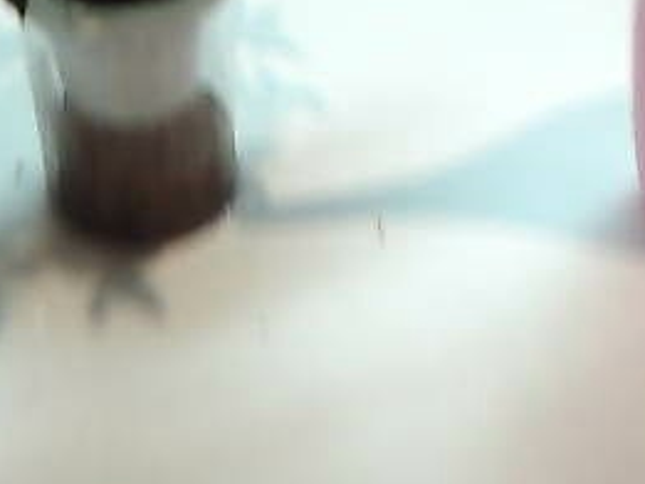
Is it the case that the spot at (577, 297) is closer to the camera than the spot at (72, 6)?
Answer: no
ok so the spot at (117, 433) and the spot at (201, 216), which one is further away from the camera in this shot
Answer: the spot at (201, 216)
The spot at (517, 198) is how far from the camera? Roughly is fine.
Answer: 61 cm
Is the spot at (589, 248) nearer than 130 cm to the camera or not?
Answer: yes
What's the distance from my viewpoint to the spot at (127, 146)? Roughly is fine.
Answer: 54 cm
